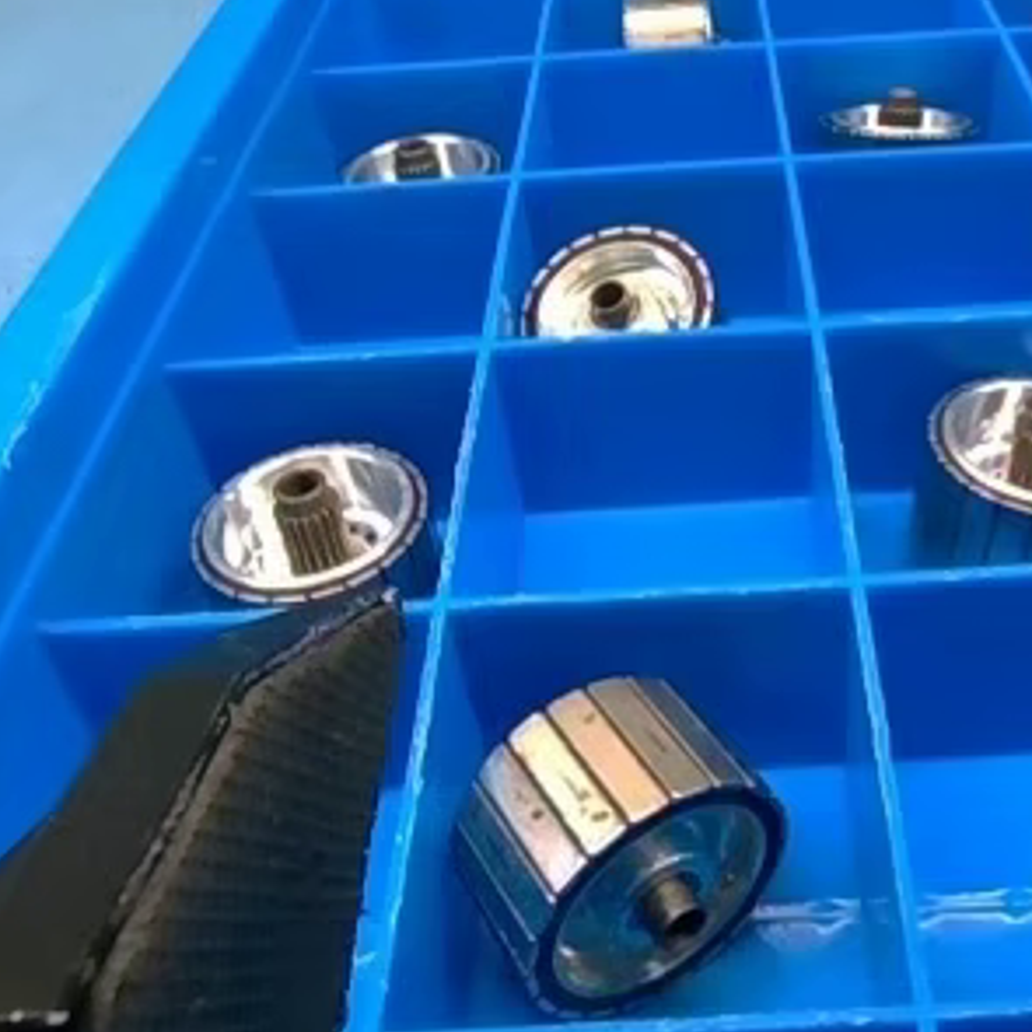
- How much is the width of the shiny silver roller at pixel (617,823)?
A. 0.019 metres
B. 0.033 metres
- B
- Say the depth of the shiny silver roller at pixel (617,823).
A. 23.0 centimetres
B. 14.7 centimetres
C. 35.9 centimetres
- B
